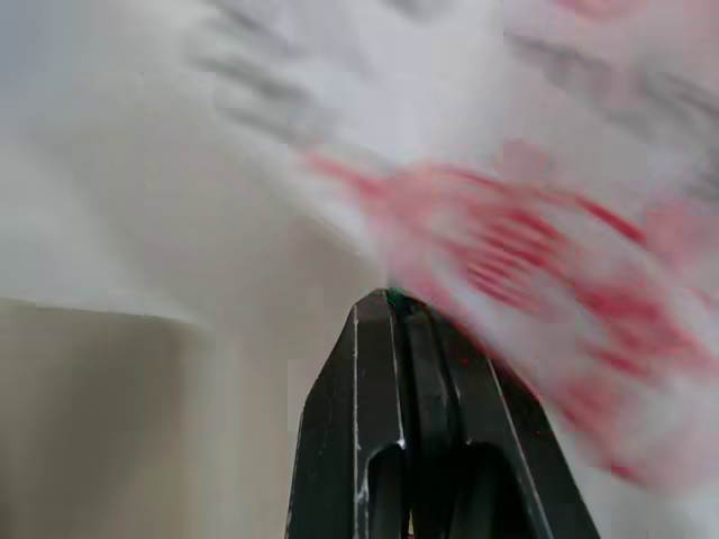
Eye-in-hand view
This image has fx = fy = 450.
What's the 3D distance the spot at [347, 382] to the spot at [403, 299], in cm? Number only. 2.7
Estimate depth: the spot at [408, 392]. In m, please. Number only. 0.064
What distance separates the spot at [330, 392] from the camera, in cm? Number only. 6.6
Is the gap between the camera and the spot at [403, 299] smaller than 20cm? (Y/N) Y
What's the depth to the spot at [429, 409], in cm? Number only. 6.3
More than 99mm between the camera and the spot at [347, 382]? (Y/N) N
